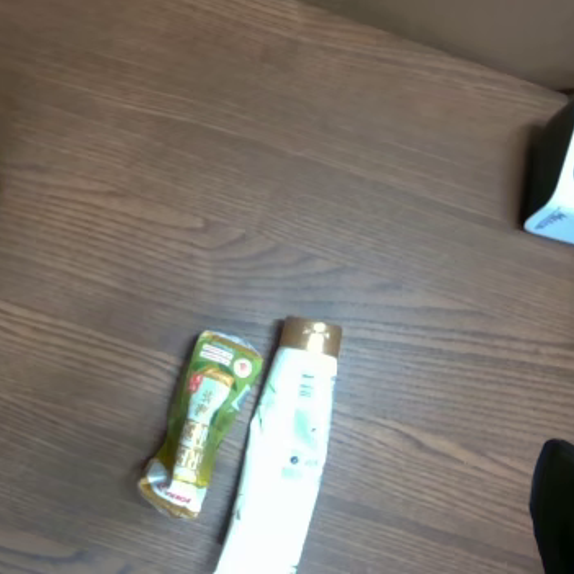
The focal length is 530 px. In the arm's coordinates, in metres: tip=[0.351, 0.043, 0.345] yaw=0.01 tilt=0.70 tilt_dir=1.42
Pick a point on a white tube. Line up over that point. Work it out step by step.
White tube: pixel (287, 448)
Going straight down, the gripper lands at: (188, 424)
Offset right in the image ≈ 0.076 m
Offset up in the image ≈ -0.018 m
Image right, in the arm's axes = (cos(yaw), sin(yaw)) = (cos(0.01), sin(0.01)) = (1.000, 0.010)
Image up, in the arm's axes = (-sin(yaw), cos(yaw)) = (-0.010, 1.000)
Move = offset right × image right + offset up × image up = 0.076 × (1.000, 0.010) + (-0.018) × (-0.010, 1.000) = (0.076, -0.017) m
New position = tip + move = (0.351, 0.043) + (0.076, -0.017) = (0.427, 0.026) m
Distance to move = √(0.076² + (-0.017)²) = 0.078 m
Lined up to begin with (within 0.02 m)? 0.078 ≥ 0.02, so no
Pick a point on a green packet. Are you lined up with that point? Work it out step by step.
Green packet: pixel (224, 367)
Going straight down, the gripper lands at: (188, 424)
Offset right in the image ≈ 0.025 m
Offset up in the image ≈ 0.042 m
Image right, in the arm's axes = (cos(yaw), sin(yaw)) = (cos(0.01), sin(0.01)) = (1.000, 0.010)
Image up, in the arm's axes = (-sin(yaw), cos(yaw)) = (-0.010, 1.000)
Move = offset right × image right + offset up × image up = 0.025 × (1.000, 0.010) + 0.042 × (-0.010, 1.000) = (0.025, 0.042) m
New position = tip + move = (0.351, 0.043) + (0.025, 0.042) = (0.376, 0.085) m
Distance to move = √(0.025² + 0.042²) = 0.049 m
Lined up (within 0.02 m)? 0.049 ≥ 0.02, so no
